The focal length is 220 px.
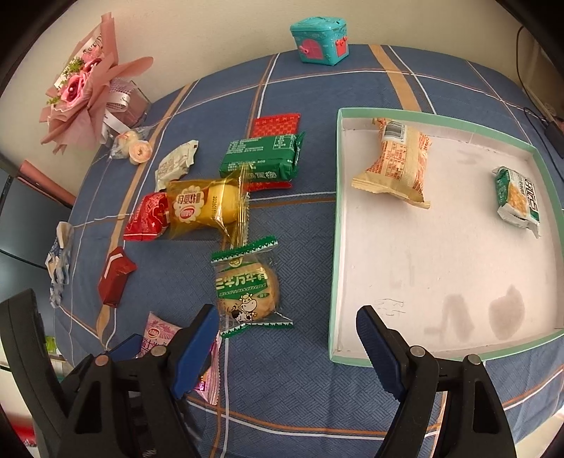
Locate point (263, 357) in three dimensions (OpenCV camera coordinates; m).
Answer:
(-0.019, 0.091, 0.165)

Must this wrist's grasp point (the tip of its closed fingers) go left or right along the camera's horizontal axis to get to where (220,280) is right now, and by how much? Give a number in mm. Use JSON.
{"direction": "left", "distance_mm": 56}

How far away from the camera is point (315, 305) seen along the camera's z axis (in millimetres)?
169

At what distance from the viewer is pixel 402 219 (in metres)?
0.167

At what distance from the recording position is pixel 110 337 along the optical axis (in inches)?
8.63

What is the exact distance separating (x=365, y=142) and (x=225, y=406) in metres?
0.297

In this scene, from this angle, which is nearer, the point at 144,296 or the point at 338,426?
the point at 338,426

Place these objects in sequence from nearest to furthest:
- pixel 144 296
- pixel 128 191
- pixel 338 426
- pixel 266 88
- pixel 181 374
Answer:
pixel 181 374
pixel 338 426
pixel 144 296
pixel 266 88
pixel 128 191

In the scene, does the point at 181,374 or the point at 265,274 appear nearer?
the point at 181,374

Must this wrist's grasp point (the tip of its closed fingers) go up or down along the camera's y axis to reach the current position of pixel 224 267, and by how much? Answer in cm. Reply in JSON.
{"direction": "up", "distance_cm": 2.0}

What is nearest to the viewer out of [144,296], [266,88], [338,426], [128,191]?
[338,426]

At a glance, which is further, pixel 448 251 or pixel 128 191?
pixel 128 191

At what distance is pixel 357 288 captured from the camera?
16.3 cm

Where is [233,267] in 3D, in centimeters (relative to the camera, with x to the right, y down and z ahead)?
(-4.3, 1.6, 17.3)

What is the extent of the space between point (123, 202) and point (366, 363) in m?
0.411

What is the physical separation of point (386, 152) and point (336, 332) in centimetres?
14.4

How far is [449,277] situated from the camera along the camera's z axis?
0.467ft

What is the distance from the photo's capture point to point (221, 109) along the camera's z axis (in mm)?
286

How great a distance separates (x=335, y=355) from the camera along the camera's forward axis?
0.133 m

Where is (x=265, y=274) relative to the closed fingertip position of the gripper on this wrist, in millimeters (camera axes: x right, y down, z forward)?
(-17, -16, 37)

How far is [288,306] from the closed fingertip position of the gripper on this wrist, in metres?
0.047

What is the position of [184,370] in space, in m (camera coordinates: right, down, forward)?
(-0.037, 0.044, 0.063)

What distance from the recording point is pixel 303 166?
0.211 meters

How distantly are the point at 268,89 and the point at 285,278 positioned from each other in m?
0.287

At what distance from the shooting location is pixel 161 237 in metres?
0.239

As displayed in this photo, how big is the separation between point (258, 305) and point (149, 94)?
25.93 inches

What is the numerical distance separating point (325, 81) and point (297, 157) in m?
0.184
